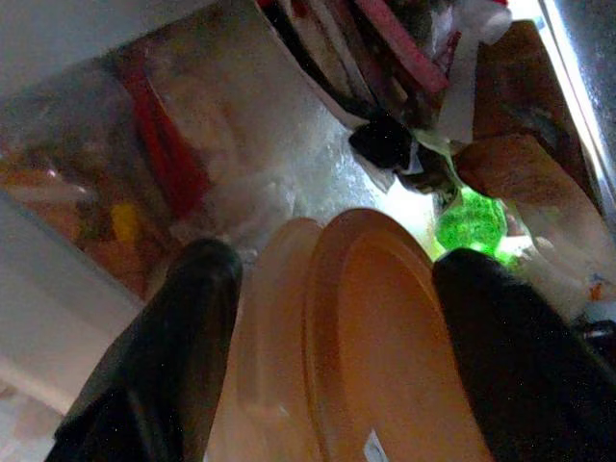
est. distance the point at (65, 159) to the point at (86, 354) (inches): 8
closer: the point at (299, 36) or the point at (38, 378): point at (38, 378)
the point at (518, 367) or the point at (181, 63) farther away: point at (181, 63)
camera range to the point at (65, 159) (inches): 11
